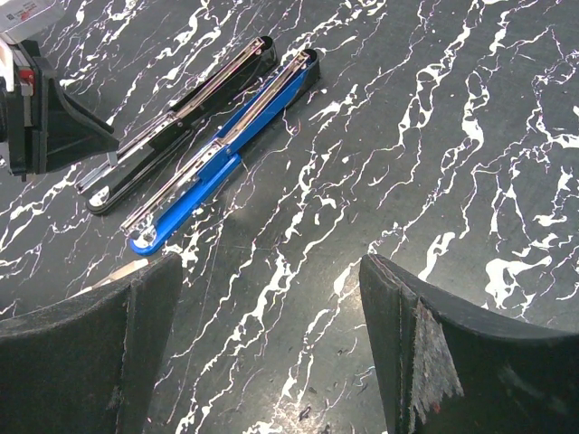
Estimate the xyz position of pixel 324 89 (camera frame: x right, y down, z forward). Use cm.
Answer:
(3.8, -14.6, 39.4)

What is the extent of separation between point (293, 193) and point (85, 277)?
25.2 centimetres

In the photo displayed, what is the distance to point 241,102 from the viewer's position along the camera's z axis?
16.48 inches

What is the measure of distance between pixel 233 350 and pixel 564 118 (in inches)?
14.38

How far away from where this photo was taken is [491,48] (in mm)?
357

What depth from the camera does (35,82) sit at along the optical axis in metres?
0.252

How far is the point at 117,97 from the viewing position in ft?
1.567

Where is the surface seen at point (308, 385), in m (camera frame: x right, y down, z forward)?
(0.016, 0.140, 0.300)

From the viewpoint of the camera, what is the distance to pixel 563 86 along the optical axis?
1.068 feet

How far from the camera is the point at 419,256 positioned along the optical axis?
31.0 centimetres

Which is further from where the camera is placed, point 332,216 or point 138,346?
point 332,216

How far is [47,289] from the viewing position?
404mm

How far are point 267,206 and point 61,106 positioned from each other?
0.196m

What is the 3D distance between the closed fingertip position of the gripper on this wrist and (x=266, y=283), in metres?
0.194

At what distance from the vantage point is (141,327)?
10.5 centimetres

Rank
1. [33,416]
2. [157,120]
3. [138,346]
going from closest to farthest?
[33,416] → [138,346] → [157,120]

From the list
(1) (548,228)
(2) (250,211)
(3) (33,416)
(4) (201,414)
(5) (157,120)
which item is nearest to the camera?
(3) (33,416)

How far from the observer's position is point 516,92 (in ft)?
1.100

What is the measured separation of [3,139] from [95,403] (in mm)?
278

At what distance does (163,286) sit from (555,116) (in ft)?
1.194

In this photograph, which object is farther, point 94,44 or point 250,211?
point 94,44

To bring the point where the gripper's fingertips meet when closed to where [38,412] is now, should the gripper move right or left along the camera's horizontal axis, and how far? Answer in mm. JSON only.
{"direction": "left", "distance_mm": 37}

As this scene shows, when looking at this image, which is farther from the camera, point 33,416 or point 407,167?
point 407,167

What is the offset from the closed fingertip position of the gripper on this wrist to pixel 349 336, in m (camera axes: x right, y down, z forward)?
(0.059, 0.083, 0.155)

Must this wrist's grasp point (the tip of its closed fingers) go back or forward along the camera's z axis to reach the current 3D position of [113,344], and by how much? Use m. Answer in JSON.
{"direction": "back", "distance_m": 0.062}

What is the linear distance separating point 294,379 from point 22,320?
0.261 meters

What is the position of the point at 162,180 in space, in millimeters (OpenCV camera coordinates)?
(-148, -46, 412)
